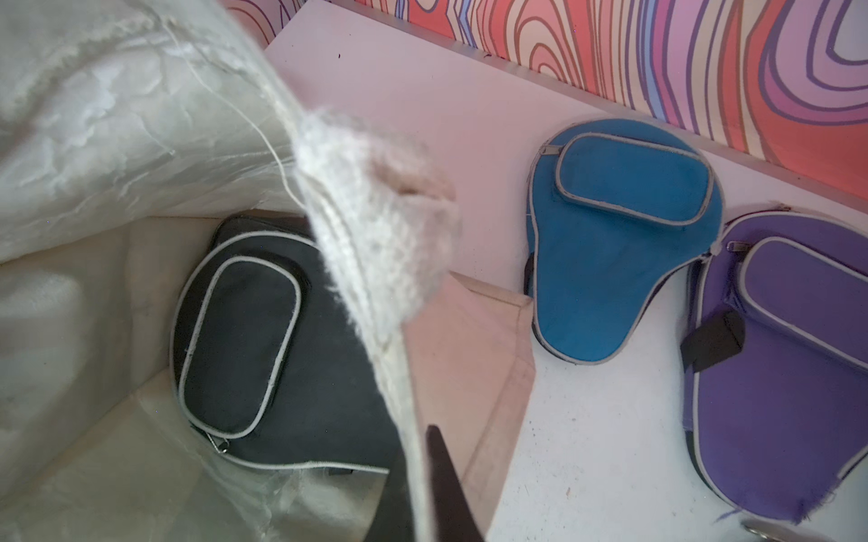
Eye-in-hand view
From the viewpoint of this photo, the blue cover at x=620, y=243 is 0.328 meters away.
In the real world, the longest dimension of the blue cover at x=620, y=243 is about 0.260 meters.
